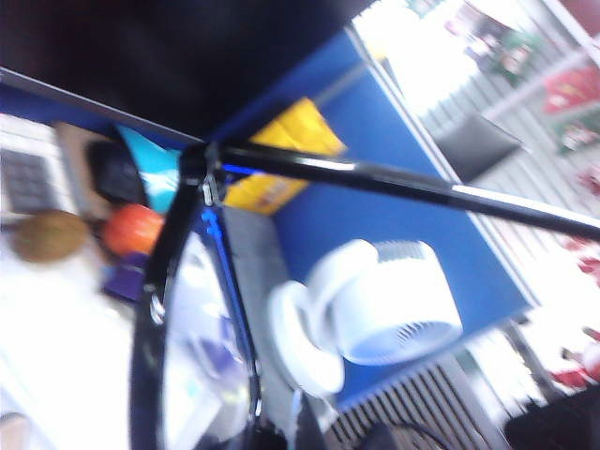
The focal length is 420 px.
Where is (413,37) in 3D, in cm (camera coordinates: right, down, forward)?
(58.0, -103.3, 234.6)

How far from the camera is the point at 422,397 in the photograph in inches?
84.60

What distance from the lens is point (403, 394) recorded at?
7.163 ft

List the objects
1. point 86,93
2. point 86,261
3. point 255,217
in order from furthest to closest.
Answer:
point 255,217, point 86,261, point 86,93

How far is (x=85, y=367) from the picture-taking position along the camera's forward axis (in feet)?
1.487

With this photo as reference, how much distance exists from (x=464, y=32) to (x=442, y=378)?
70.58 inches

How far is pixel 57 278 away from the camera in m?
0.487

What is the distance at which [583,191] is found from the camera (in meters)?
2.036

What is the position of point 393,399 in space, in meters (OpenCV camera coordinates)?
(0.438, 0.893, 2.197)

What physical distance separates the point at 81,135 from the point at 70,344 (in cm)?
33.3

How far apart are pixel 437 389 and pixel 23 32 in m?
2.217

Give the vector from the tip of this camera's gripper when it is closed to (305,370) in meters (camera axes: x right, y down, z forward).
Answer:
(0.004, 0.203, 0.614)

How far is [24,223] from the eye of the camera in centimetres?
45.5

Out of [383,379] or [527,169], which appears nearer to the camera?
[383,379]

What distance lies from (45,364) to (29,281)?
0.093m

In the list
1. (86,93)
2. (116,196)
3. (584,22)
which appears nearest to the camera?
(86,93)

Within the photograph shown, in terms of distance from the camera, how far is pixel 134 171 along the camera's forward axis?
0.649m

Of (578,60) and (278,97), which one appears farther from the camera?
(578,60)

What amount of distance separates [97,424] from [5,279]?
17.5 cm

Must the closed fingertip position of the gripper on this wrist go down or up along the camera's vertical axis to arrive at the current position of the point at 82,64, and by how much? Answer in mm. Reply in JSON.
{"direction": "up", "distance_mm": 182}

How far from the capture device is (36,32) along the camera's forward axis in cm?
32.9

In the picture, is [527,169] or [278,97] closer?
[278,97]

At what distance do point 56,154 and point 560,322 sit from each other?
7.075ft

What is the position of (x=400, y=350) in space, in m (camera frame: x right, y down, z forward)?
(0.160, 0.214, 0.736)

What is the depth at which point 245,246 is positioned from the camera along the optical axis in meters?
0.752

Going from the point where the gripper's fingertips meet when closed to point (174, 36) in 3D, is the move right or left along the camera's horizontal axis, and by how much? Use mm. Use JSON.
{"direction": "left", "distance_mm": 115}

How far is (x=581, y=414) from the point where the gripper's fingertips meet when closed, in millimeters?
196
